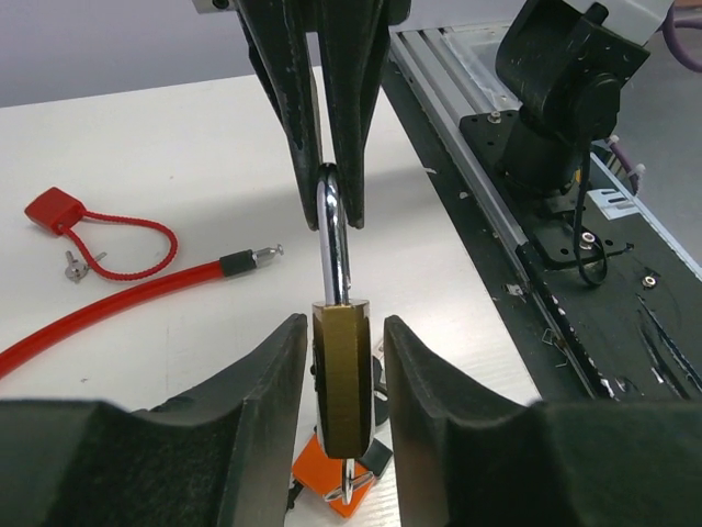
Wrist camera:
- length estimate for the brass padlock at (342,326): 4 cm
